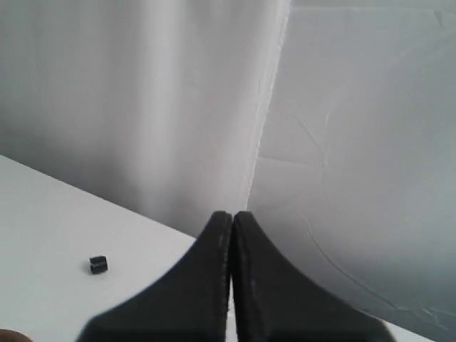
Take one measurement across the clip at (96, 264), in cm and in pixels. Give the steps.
Real span: about 2.5 cm
Opposite edges: (90, 266), (107, 263)
Apparent span = sqrt((107 - 90)^2 + (266 - 263)^2) = 17 px
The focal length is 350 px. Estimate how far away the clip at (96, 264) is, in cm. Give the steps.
Depth = focal length * real span / apparent span = 350 * 2.5 / 17 = 51.5 cm
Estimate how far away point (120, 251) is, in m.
0.57
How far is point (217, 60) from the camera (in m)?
0.61
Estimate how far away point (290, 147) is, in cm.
60.4
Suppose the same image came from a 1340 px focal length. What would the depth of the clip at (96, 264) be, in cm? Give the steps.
Depth = focal length * real span / apparent span = 1340 * 2.5 / 17 = 197.1 cm
